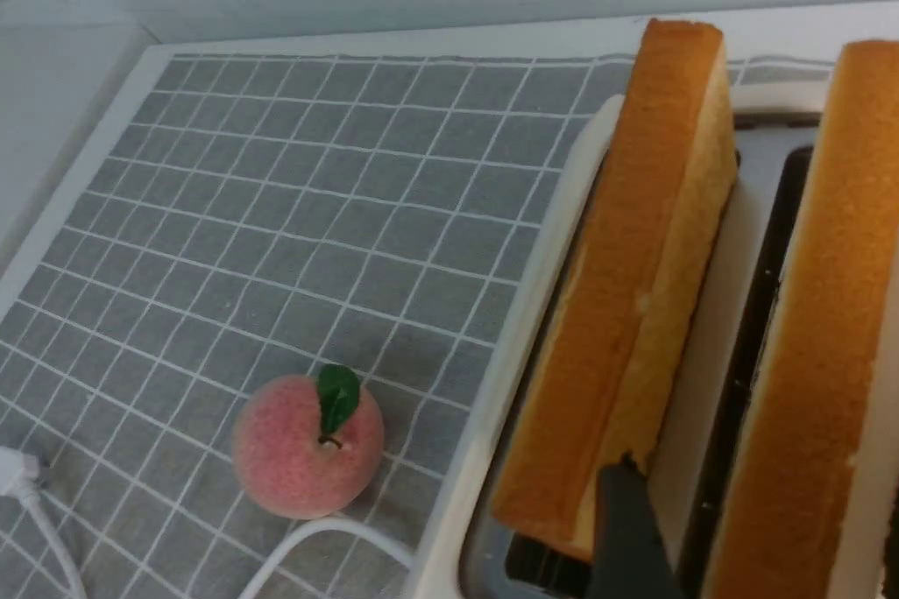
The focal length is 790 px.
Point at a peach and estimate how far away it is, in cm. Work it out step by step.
Position in the image: (303, 474)
Edge pixels: (234, 434), (378, 462)
Size in pixels = √((378 - 234)² + (462 - 434)²) = 147 px
Physical size ≈ 7.5 cm
Distance from the camera = focal length · physical size / size in pixels = 790 · 7.5 / 147 = 40.3 cm
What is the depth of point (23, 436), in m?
0.63
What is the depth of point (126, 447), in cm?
56.2
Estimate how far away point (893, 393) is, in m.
0.17
